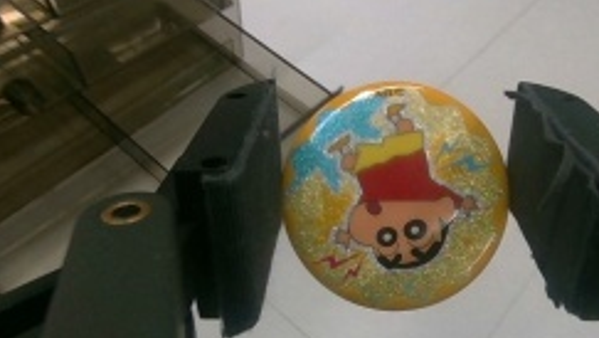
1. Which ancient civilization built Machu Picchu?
The Inca built Machu Picchu in the 15th century.
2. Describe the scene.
Two dark gripper jaws are on either side of a round, shiny badge with a cartoon character on it. Behind them is a pale surface with faint lines, and a see-through brownish structure is at the upper left.
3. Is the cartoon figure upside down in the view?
Yes, its head is toward the bottom of the photo.
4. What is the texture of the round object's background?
Sparkly, like glitter.
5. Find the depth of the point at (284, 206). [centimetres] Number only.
9.9
